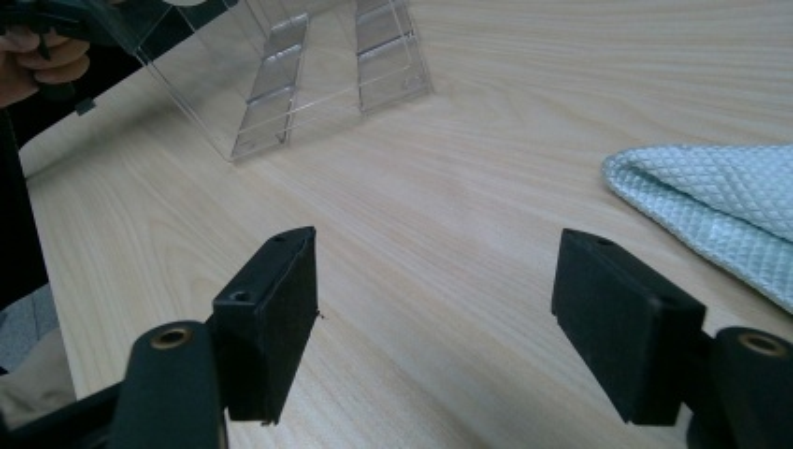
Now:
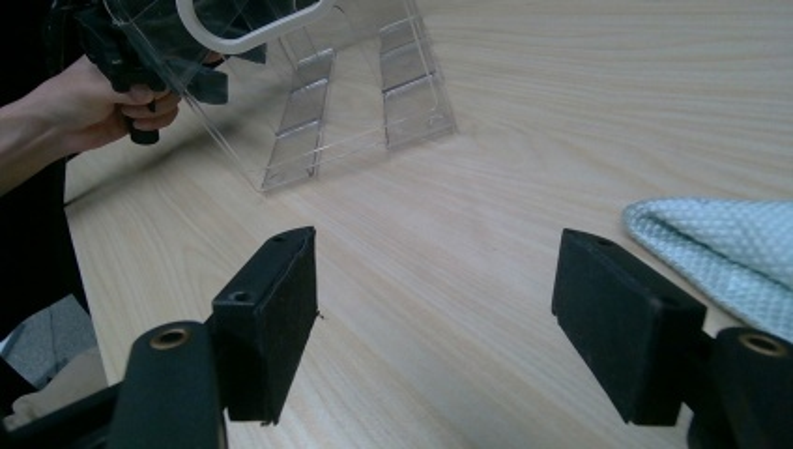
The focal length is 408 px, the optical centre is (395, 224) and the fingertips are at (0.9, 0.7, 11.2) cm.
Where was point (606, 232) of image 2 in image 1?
[585, 187]
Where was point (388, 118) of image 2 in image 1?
[361, 81]
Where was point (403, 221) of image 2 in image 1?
[376, 184]
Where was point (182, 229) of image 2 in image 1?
[149, 201]
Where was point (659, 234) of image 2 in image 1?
[639, 186]
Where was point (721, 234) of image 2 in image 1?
[702, 181]
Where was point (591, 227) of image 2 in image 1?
[571, 182]
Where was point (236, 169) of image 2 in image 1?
[203, 137]
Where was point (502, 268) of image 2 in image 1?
[478, 228]
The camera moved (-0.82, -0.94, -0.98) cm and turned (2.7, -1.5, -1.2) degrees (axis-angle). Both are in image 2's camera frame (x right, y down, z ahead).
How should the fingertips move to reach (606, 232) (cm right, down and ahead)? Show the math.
Same point in image 1: (585, 187)
Lens distortion: small
Without the rotation = (585, 187) rotated by (-2.7, 1.5, 1.2) degrees = (598, 210)
Shift in y = 210 - 232 = -22 px
Pixels from centre = 210 - 224 = -14 px
Depth = (focal length × move down - pixels from centre × move ahead) / shift = (408 × (-0.94) - (-14) × (-0.98)) / (-22) = (-383.52 - 13.72) / (-22) = -397.24 / (-22) = 18.1 cm
Right of the camera = (x - centre x) × depth / focal length = (606 - 395) × 18.1 / 408 = 9.4 cm
Down from the camera = (y - centre y) × depth / focal length = (232 - 224) × 18.1 / 408 = 0.4 cm
Offset = (right, down, depth) - fingertips = (9.4, 0.4, 18.1) - (0.9, 0.7, 11.2) = (8.5, -0.3, 6.9) cm
Between the fingers? no
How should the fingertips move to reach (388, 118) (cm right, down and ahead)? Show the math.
Same point in image 1: (361, 81)
Lens distortion: small
Without the rotation = (361, 81) rotated by (-2.7, 1.5, 1.2) degrees = (375, 102)
Shift in y = 102 - 118 = -16 px
Pixels from centre = 102 - 224 = -122 px
Depth = (focal length × move down - pixels from centre × move ahead) / shift = (408 × (-0.94) - (-122) × (-0.98)) / (-16) = (-383.52 - 119.56) / (-16) = -503.08 / (-16) = 31.4 cm
Right of the camera = (x - centre x) × depth / focal length = (388 - 395) × 31.4 / 408 = -0.5 cm
Down from the camera = (y - centre y) × depth / focal length = (118 - 224) × 31.4 / 408 = -8.2 cm
Offset = (right, down, depth) - fingertips = (-0.5, -8.2, 31.4) - (0.9, 0.7, 11.2) = (-1.4, -8.9, 20.2) cm
Between the fingers? no
